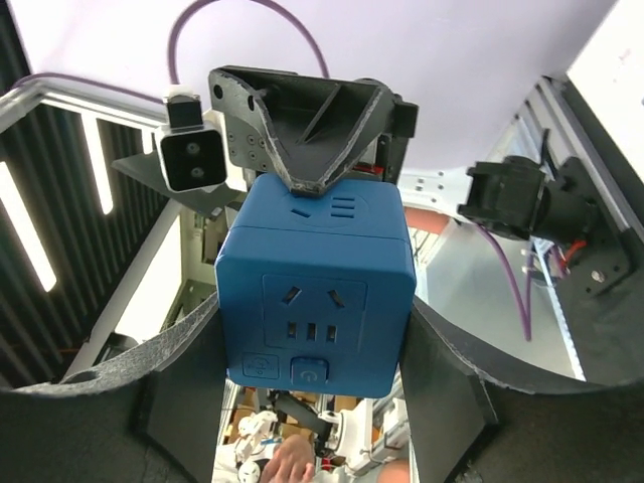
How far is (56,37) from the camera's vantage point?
0.739m

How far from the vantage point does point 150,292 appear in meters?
4.415

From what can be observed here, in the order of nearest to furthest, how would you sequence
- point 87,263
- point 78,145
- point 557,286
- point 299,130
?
point 299,130 → point 557,286 → point 78,145 → point 87,263

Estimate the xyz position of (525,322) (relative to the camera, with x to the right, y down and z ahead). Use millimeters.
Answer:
(275, 107, 523)

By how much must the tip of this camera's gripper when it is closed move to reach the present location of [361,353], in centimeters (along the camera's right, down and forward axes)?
(1.6, 1.6, -1.9)

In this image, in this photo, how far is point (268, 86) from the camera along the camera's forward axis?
0.206 meters

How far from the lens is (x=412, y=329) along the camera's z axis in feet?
0.378

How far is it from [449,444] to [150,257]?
15.193 feet

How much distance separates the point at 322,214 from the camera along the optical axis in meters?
0.132

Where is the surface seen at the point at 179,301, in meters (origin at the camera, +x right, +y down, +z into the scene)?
(-1.753, 0.735, 4.903)

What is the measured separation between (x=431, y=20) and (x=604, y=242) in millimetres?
423

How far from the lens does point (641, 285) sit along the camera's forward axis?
15.05 inches

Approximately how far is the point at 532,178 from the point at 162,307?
4.823 meters

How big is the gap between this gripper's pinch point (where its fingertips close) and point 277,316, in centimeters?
2.8

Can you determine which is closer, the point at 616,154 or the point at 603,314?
the point at 603,314

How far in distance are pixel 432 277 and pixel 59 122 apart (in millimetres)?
3238

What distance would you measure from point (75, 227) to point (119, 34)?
3.243m

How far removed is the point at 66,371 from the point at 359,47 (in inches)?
166.75

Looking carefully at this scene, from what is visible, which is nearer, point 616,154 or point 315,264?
point 315,264

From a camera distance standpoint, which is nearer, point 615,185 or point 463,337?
point 463,337

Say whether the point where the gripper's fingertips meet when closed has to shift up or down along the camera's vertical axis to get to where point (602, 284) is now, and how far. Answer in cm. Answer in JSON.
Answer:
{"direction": "down", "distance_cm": 2.4}

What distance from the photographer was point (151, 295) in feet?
14.591

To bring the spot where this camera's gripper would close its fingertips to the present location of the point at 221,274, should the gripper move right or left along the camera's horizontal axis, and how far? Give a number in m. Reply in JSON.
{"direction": "left", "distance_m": 0.027}

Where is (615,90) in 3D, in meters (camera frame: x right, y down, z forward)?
(0.369, -0.190, 0.487)

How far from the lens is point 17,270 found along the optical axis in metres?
3.009

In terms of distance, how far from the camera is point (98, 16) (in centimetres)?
70.1

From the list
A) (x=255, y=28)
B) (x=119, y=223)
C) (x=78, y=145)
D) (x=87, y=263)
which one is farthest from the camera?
(x=119, y=223)
